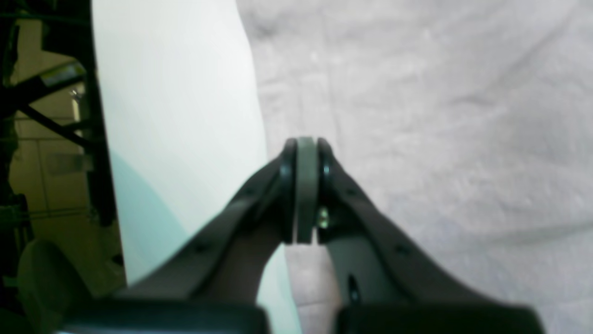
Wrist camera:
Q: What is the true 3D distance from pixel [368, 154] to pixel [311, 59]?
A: roughly 7.8 cm
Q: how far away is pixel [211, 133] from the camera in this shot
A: roughly 21.9 cm
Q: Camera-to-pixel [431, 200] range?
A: roughly 15.1 cm
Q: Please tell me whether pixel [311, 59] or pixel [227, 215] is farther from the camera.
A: pixel [311, 59]
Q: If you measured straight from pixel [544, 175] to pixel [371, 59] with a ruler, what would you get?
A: roughly 11.5 cm
